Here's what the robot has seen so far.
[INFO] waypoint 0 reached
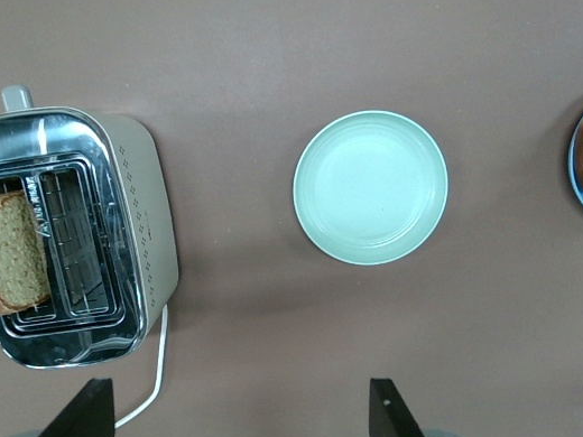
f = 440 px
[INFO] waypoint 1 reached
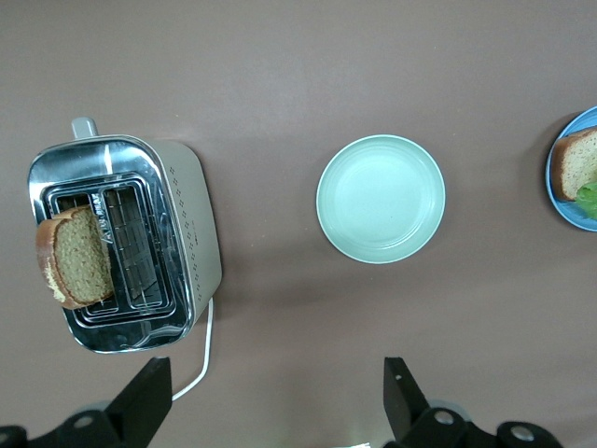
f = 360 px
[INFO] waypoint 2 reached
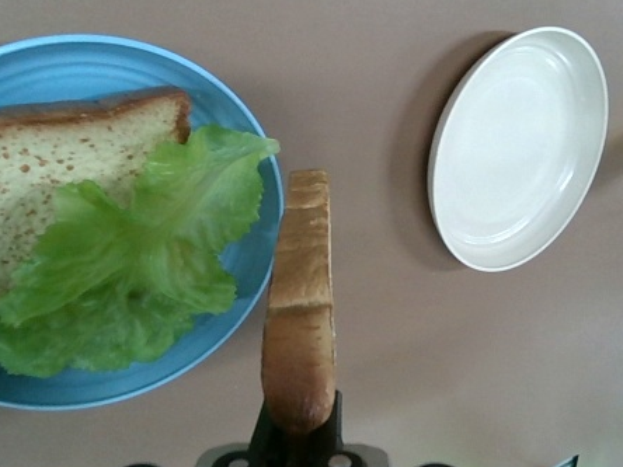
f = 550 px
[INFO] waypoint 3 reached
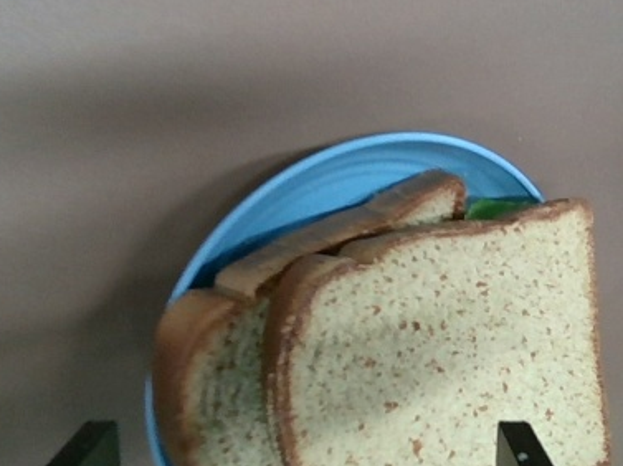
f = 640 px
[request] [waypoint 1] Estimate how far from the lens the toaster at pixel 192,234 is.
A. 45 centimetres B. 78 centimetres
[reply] A. 45 centimetres
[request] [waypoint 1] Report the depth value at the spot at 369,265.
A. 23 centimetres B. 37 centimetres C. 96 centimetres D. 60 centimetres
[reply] D. 60 centimetres
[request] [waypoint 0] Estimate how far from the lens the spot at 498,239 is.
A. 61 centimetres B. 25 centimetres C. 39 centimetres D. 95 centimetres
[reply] A. 61 centimetres
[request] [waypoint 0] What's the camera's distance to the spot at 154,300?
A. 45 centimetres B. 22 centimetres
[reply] A. 45 centimetres
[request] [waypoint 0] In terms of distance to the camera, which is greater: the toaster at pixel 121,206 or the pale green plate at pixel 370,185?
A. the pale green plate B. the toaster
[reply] A. the pale green plate
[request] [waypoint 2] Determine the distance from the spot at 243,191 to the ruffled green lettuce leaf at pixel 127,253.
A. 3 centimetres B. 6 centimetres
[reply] B. 6 centimetres
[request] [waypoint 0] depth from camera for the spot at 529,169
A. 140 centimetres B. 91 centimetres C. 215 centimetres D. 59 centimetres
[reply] D. 59 centimetres
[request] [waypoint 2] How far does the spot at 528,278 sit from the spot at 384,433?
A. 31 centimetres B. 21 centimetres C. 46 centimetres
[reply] B. 21 centimetres
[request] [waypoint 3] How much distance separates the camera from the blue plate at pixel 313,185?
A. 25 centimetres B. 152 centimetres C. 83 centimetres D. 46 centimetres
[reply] A. 25 centimetres
